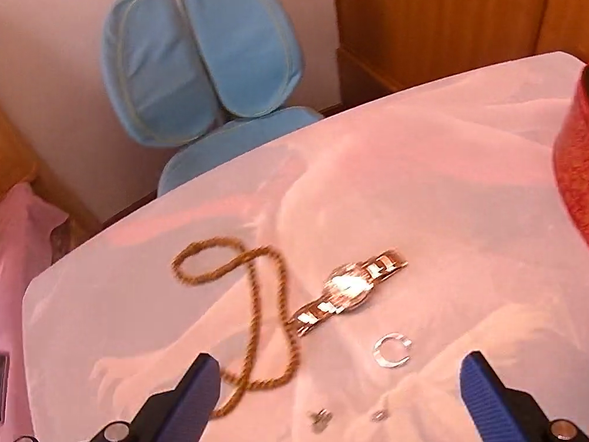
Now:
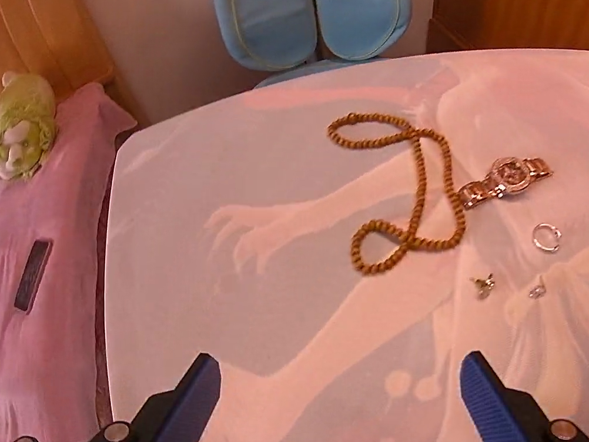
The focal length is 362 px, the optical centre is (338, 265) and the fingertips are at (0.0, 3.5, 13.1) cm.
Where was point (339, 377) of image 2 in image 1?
out of view
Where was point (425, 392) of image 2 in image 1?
out of view
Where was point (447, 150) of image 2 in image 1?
[282, 268]
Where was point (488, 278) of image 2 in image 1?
[321, 412]
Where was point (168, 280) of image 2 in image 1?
[74, 428]
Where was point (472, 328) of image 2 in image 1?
out of view
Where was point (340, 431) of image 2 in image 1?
out of view
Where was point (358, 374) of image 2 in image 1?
out of view
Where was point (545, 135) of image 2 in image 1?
[404, 211]
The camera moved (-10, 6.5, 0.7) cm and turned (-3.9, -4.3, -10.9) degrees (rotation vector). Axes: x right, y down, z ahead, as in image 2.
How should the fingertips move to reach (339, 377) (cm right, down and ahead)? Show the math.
In image 1: out of view, so can't triangulate
Depth ≈ 19.3 cm
Right of the camera ≈ 0.0 cm
Down from the camera ≈ 6.2 cm
Offset = (right, down, depth) - fingertips = (0.0, 6.2, 19.3) - (0.0, 3.5, 13.1) = (0.0, 2.7, 6.2) cm
Between the fingers? no
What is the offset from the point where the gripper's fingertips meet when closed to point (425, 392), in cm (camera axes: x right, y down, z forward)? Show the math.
In image 1: out of view, so can't triangulate
Depth ≈ 18.5 cm
Right of the camera ≈ 4.7 cm
Down from the camera ≈ 7.0 cm
Offset = (right, down, depth) - fingertips = (4.7, 7.0, 18.5) - (0.0, 3.5, 13.1) = (4.7, 3.5, 5.4) cm
Between the fingers? no
